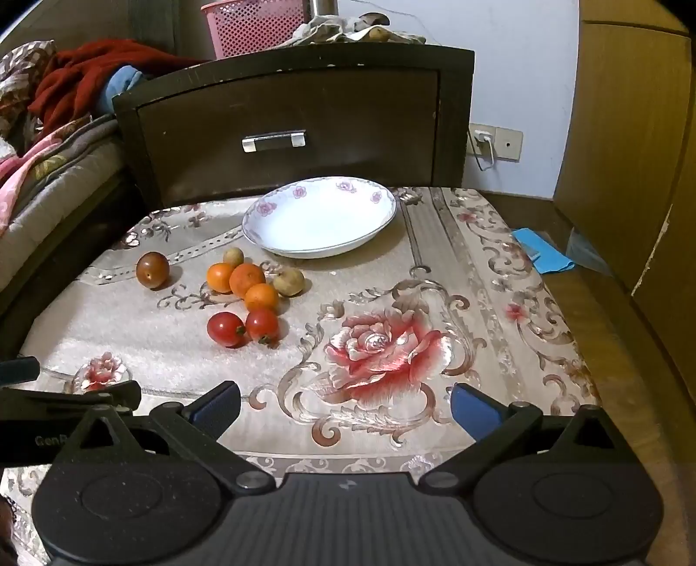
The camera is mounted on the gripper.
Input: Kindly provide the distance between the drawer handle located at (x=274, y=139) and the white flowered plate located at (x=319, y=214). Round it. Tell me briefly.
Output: They're about 13cm apart.
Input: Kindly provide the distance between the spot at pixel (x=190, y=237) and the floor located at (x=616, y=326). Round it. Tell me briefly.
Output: They're about 87cm apart.
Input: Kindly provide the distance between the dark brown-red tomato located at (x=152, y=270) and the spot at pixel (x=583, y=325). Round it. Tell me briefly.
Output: They're about 81cm apart.
